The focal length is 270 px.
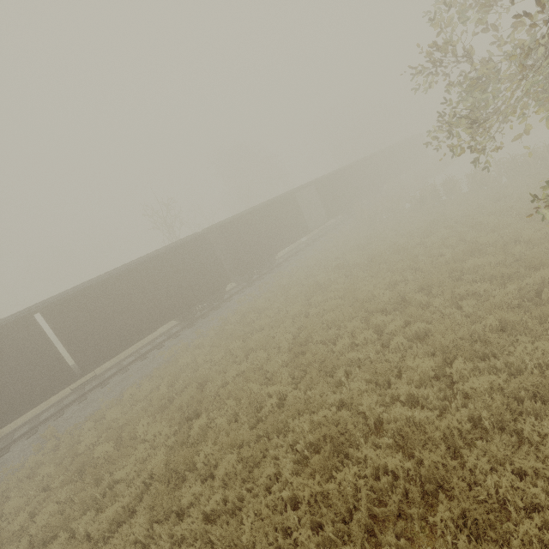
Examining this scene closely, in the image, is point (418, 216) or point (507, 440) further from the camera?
point (418, 216)

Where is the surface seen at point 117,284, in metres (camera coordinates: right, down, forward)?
(-8.02, 0.51, 14.05)

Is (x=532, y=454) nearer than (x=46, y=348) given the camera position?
Yes

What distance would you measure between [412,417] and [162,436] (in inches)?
280

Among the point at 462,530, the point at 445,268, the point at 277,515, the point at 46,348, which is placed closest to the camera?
the point at 462,530

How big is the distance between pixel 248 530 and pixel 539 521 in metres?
4.32

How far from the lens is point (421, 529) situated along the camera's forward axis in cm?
427

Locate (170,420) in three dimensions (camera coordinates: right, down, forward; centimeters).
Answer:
(-345, 484, 908)

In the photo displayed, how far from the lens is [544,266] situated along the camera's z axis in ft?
27.3

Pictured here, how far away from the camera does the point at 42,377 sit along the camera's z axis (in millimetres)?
11836

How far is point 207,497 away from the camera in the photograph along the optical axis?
19.8ft

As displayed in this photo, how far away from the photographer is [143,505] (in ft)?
21.1

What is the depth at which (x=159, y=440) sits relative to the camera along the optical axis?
28.0 feet

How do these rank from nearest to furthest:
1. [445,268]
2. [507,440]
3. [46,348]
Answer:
[507,440] → [445,268] → [46,348]

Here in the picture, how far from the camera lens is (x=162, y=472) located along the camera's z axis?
23.1 feet

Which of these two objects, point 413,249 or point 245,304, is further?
point 245,304

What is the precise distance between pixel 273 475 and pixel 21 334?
40.3ft

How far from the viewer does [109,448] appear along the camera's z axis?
8805mm

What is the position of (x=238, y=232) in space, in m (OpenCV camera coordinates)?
(-2.50, -2.91, 18.84)

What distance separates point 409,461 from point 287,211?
1902 cm

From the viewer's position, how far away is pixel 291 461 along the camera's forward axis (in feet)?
19.1
